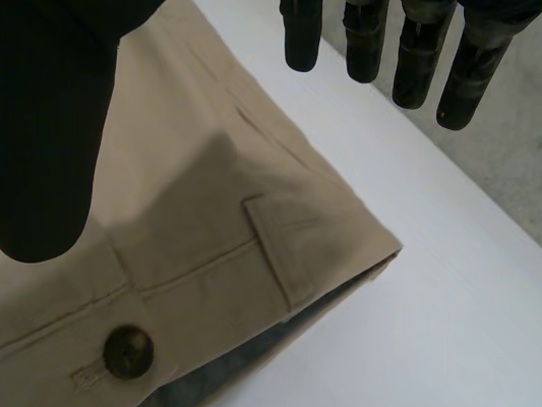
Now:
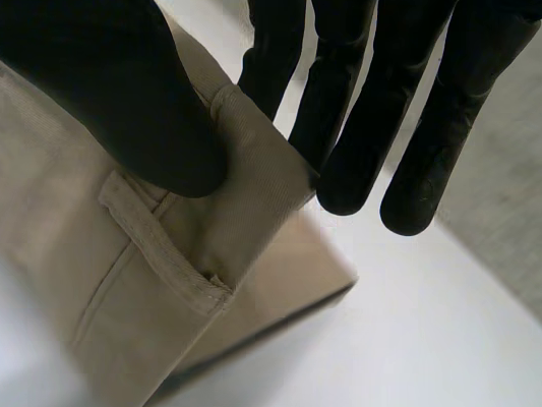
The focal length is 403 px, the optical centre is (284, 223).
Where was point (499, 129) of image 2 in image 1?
[541, 63]
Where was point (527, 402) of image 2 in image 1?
out of view
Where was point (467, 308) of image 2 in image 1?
[507, 270]
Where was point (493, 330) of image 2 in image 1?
[535, 292]
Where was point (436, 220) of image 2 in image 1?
[463, 171]
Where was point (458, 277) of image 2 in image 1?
[492, 234]
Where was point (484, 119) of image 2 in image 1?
[523, 51]
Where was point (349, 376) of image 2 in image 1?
[396, 366]
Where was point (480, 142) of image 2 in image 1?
[517, 80]
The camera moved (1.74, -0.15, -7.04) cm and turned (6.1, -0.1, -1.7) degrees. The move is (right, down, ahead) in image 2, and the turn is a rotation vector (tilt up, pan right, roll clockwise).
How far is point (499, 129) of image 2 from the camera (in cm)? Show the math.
In image 1: (541, 63)
Lens distortion: small
With the camera's turn undone = (541, 63) rotated by (-6.1, 0.1, 1.7) degrees = (537, 118)
Parallax in x = 537 − 499 = 38 px
Pixels from centre = 537 − 284 = 253 px
Depth = (focal length × move right − pixels from centre × move ahead) ÷ parallax = (403 × 1.74 − 253 × (-7.04)) ÷ 38 = (701.22 − (-1781.12)) ÷ 38 = 2482.34 ÷ 38 = 65.3 cm
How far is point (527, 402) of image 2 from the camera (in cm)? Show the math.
In image 1: out of view, so can't triangulate
Depth ≈ 45.4 cm
